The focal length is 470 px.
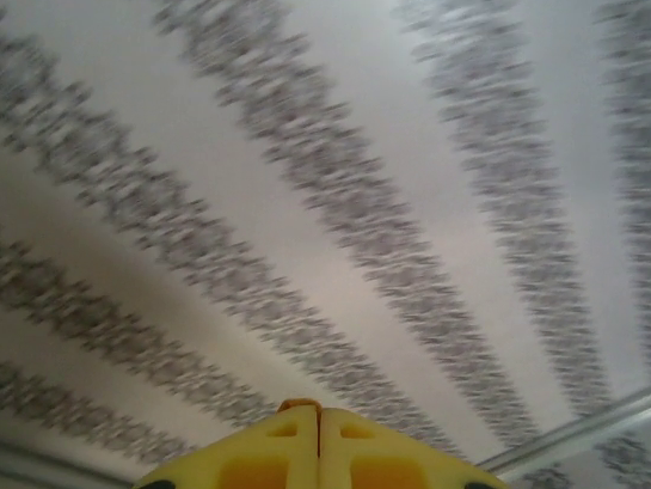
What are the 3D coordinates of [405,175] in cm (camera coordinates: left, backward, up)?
(-7.0, -41.5, 6.0)

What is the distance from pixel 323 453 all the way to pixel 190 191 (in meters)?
0.33

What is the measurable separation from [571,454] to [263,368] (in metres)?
0.63

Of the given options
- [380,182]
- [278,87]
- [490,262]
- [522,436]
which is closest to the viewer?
[278,87]

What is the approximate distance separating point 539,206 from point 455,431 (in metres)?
0.45

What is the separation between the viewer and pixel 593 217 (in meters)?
0.51

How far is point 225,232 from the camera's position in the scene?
0.41 meters

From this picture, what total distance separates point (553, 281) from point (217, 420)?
0.45m

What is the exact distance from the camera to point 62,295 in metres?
0.41

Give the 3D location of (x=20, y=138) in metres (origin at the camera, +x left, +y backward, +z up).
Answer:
(0.208, -0.315, 0.073)

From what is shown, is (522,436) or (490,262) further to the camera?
(522,436)

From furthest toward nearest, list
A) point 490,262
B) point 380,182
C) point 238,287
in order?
point 490,262
point 238,287
point 380,182

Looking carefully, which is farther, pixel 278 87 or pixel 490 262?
pixel 490 262

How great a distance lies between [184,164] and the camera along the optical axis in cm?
35.8

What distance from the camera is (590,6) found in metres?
0.35

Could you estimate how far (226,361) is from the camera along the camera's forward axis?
0.52 m

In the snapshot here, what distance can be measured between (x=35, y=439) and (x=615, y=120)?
0.69 m

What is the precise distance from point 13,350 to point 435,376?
50.3cm

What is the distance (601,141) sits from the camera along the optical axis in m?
0.44

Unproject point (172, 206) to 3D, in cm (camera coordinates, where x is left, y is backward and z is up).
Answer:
(12.4, -37.9, 3.1)

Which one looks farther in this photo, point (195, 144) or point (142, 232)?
point (142, 232)

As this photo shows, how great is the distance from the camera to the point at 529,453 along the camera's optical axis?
0.85 meters

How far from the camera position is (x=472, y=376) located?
66.7 centimetres
